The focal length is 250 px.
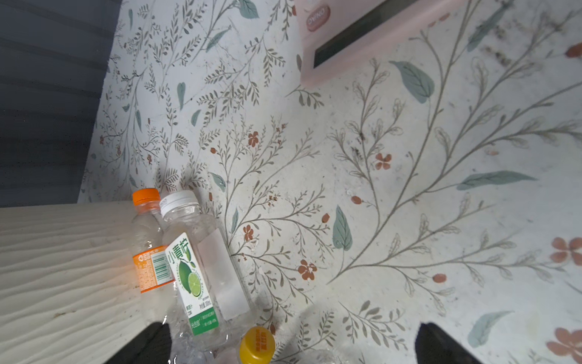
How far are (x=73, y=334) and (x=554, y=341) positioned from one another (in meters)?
0.395

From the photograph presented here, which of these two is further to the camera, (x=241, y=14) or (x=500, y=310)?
(x=241, y=14)

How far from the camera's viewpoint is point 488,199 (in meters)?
0.144

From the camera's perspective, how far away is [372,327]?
190 mm

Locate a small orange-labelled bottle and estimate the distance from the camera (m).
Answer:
[148, 260], 0.287 m

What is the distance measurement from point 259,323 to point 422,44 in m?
0.268

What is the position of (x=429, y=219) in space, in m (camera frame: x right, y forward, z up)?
(0.089, 0.163, -0.023)

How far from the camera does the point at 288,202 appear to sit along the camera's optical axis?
0.231 meters

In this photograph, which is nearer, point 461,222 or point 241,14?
point 461,222

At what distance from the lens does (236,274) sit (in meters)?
0.275

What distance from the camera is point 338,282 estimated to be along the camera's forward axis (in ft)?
0.676

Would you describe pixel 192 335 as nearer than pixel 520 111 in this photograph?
No

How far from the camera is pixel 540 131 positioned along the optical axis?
130 millimetres

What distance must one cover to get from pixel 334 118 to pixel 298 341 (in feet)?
0.627

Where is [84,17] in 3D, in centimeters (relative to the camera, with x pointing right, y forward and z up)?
(-32.3, 41.1, 24.1)

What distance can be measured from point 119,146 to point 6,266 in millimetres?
239

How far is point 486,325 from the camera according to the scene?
0.485 feet

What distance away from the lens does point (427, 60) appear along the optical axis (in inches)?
6.24
